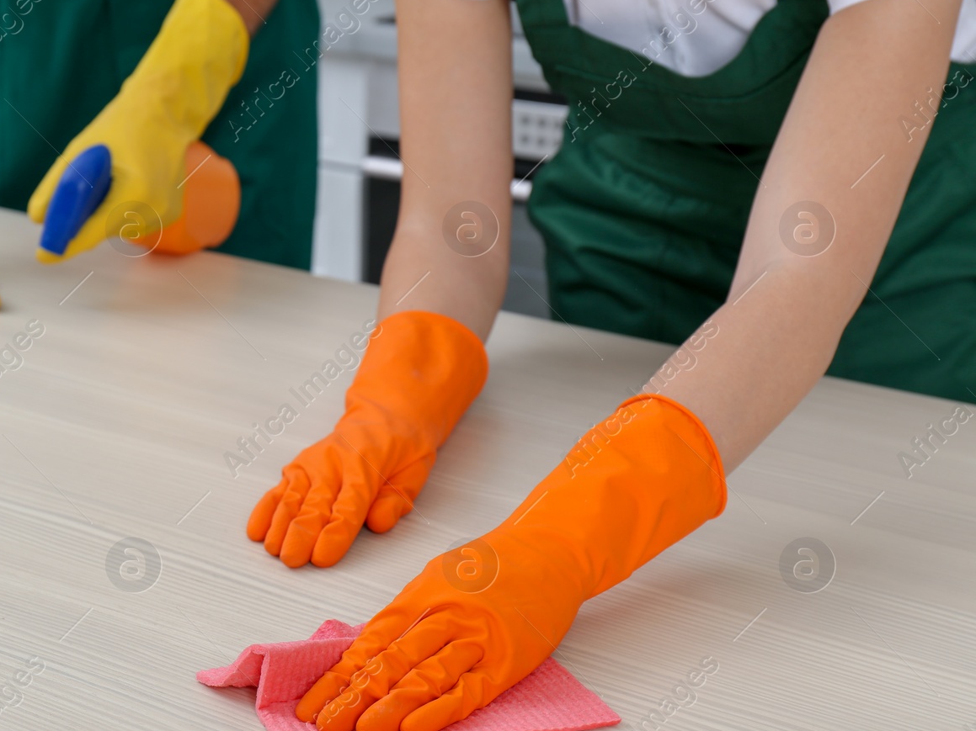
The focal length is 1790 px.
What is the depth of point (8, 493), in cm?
97.8
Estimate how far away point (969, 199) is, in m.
1.14
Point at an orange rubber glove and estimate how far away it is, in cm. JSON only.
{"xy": [524, 576], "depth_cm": 86.9}
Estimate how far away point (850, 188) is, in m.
0.94
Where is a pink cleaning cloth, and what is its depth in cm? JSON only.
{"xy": [479, 728], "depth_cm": 81.5}
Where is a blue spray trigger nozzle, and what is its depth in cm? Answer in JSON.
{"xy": [77, 198], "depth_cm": 122.5}
